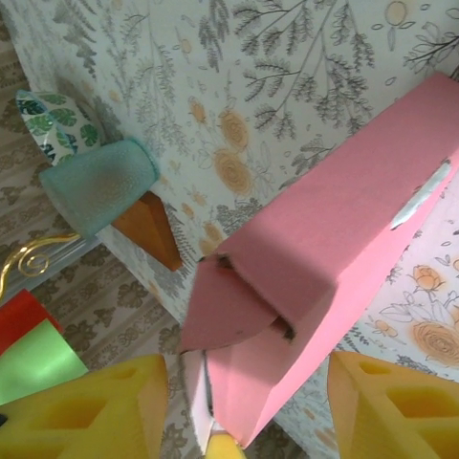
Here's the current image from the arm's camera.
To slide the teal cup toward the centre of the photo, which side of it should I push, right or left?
left
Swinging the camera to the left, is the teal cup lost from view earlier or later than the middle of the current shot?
later
